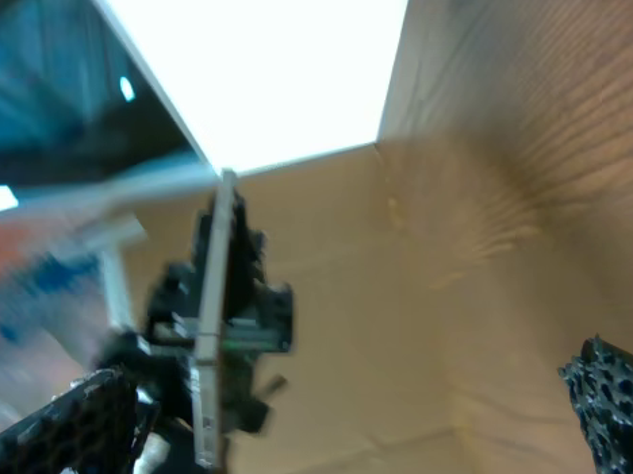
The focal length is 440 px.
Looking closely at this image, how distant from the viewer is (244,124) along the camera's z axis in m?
0.80

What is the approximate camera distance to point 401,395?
848 millimetres

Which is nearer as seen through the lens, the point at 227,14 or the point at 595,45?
the point at 595,45

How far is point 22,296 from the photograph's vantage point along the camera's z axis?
0.89m

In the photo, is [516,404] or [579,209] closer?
[579,209]

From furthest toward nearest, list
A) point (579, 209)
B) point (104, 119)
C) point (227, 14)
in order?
point (104, 119)
point (227, 14)
point (579, 209)

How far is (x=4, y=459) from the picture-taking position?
65 mm

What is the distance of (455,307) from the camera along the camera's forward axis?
692 millimetres

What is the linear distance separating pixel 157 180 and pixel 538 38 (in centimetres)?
80.6

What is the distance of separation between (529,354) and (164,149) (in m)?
0.75

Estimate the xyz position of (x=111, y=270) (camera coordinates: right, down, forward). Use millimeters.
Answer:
(-412, 68, 903)

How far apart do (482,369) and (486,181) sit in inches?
12.37

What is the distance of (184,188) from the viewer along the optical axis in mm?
944

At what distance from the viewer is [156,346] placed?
29.0 centimetres

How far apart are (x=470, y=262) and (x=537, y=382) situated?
17.3cm

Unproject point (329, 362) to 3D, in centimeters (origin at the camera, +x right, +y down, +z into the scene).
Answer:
(2.6, 24.6, 86.3)

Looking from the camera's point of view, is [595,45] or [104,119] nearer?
[595,45]

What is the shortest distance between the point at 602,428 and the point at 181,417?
0.32m

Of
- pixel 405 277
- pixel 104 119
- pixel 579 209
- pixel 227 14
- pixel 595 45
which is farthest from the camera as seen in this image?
pixel 405 277

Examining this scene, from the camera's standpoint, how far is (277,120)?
0.81 metres

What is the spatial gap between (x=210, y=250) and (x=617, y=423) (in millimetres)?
224

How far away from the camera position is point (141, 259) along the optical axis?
90.9cm

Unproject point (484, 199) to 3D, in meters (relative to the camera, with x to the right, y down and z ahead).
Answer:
(0.190, -0.043, 0.485)
